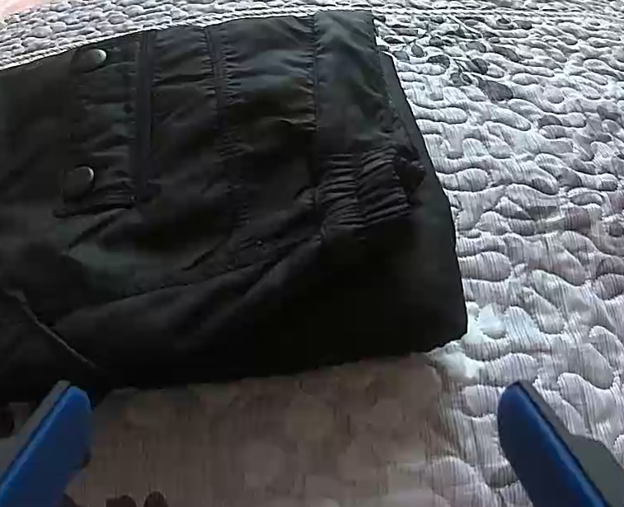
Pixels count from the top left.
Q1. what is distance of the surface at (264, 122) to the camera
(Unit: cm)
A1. Around 23.8 centimeters.

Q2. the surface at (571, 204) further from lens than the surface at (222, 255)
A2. yes

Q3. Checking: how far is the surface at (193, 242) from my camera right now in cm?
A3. It's 21.8 centimeters away.

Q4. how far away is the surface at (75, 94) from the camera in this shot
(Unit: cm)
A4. It's roughly 25.3 centimeters from the lens.

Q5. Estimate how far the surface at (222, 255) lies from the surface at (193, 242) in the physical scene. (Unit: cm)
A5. I'd say 1.6 centimeters.

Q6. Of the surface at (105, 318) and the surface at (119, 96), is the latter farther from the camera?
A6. yes

